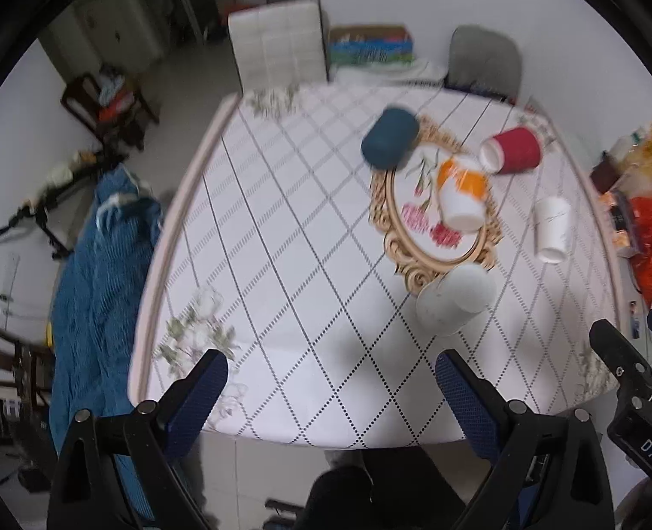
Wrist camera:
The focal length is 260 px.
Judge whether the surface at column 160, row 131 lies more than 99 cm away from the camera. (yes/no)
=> yes
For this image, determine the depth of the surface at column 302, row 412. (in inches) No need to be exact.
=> Close to 11 in.
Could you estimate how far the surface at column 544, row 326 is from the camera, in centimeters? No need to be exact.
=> That's 29 cm.
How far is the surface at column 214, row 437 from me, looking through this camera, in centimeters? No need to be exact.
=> It's roughly 89 cm from the lens.
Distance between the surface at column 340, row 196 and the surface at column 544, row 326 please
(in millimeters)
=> Roughly 378 mm.
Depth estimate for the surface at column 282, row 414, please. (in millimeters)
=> The camera is 282 mm from the surface at column 282, row 414.
